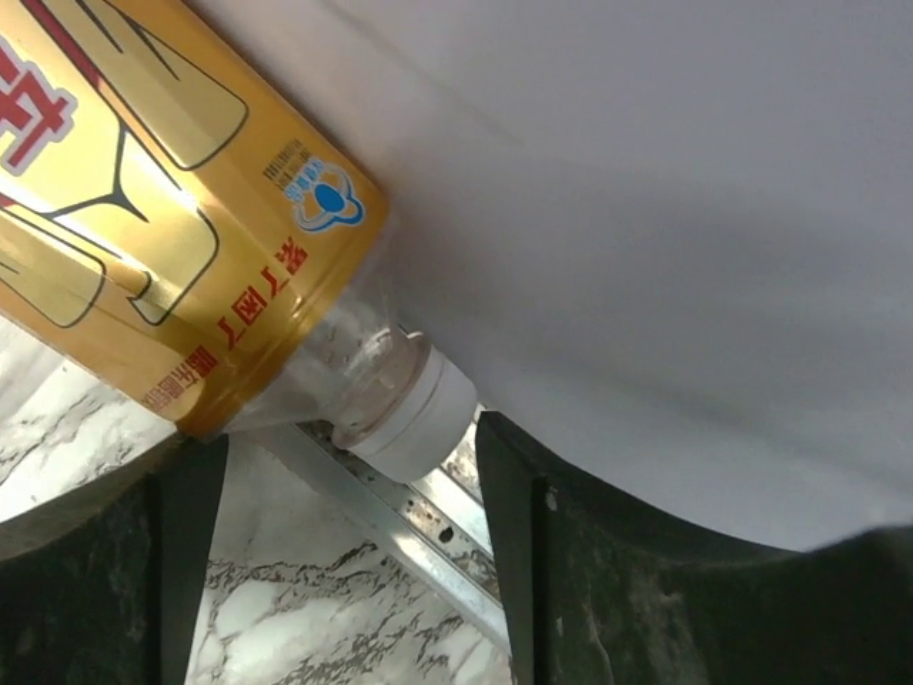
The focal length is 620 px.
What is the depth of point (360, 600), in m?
0.162
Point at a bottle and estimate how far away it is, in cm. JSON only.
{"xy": [80, 160], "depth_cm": 9.3}
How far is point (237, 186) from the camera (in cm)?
9.9
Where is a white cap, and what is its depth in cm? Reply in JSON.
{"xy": [408, 445], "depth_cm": 12.4}
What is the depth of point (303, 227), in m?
0.101
